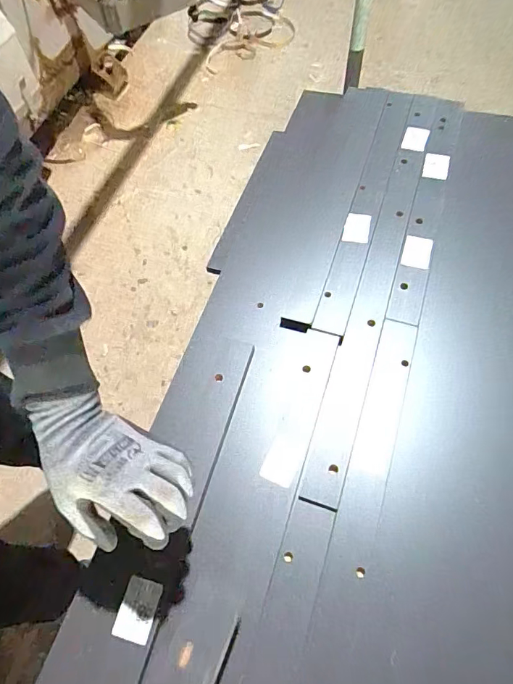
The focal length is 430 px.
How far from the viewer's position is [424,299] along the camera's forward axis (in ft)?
2.135

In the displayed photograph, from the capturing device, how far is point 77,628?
50.2 centimetres

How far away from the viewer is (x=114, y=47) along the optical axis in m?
2.037

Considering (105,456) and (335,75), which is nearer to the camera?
(105,456)

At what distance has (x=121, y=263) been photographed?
5.019 feet

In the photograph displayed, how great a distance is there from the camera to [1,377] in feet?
2.411

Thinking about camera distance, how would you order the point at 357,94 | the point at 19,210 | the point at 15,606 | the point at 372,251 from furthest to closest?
the point at 357,94
the point at 15,606
the point at 372,251
the point at 19,210

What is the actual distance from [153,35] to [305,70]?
77.6cm

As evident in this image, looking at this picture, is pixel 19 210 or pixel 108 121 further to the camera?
pixel 108 121

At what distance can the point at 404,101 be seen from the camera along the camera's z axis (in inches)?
34.22

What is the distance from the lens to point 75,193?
169.3 cm

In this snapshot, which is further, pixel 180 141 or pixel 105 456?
pixel 180 141

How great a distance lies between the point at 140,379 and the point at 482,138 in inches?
41.82

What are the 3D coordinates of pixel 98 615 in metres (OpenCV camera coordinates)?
(-0.187, 0.323, 0.509)

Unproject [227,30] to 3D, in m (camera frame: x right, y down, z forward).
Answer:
(-0.134, -1.462, 2.025)

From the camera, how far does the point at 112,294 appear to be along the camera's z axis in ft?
4.779

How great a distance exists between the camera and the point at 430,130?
0.806 metres

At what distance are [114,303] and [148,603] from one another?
3.596 ft

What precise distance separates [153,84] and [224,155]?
574mm

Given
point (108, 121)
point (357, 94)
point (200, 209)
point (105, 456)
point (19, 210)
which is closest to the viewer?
point (19, 210)

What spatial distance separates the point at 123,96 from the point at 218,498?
6.272 ft

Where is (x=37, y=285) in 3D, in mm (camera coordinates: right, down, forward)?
(-183, -47, 361)

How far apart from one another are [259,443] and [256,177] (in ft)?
2.350
